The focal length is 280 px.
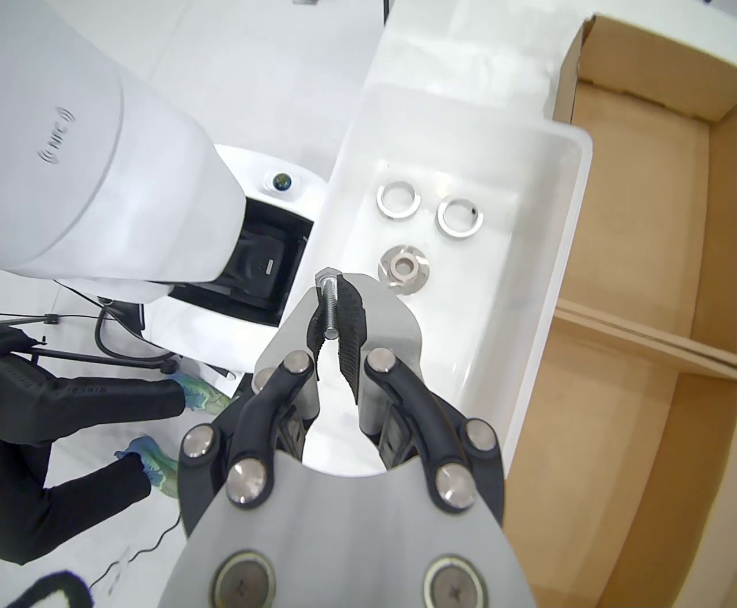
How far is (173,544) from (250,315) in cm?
99.1

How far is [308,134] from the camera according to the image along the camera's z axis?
3.423ft

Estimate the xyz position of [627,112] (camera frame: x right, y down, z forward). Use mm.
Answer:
(328, -217, 296)

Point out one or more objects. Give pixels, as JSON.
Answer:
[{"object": "threaded bolt", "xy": [330, 306]}]

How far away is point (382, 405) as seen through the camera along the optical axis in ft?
0.280

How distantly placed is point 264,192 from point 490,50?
1.784ft

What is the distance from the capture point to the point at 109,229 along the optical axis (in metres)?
0.229

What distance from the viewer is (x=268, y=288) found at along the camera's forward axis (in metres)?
0.772

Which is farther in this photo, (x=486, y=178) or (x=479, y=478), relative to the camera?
(x=486, y=178)

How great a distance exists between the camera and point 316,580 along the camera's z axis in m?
0.045

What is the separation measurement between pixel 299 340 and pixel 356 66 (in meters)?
1.296

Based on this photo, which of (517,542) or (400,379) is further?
(517,542)

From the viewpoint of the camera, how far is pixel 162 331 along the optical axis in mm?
702

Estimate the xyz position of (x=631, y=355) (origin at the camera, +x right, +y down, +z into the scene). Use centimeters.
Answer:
(29.3, 6.6, 27.1)

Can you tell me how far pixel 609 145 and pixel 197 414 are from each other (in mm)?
1219

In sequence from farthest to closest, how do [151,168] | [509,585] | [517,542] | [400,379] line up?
[517,542]
[151,168]
[400,379]
[509,585]

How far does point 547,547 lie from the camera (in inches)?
10.19

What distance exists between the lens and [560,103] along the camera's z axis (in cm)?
27.1
